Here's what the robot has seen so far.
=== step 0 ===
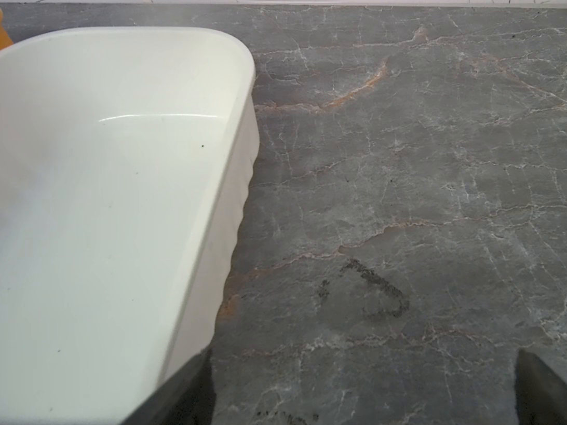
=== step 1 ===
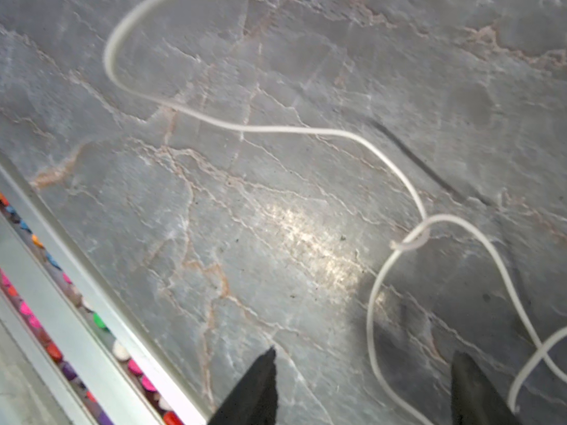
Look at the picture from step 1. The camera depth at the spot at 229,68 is 0.152 m.
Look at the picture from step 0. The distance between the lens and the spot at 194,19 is 0.376 m.
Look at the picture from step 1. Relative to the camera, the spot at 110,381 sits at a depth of 0.197 m.
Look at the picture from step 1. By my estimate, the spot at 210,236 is 0.160 m from the camera.
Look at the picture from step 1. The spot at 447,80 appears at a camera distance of 0.107 m.
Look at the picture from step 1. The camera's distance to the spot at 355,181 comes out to 0.126 m.
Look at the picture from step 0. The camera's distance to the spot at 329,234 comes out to 0.212 m.
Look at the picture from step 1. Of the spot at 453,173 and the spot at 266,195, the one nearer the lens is the spot at 453,173.
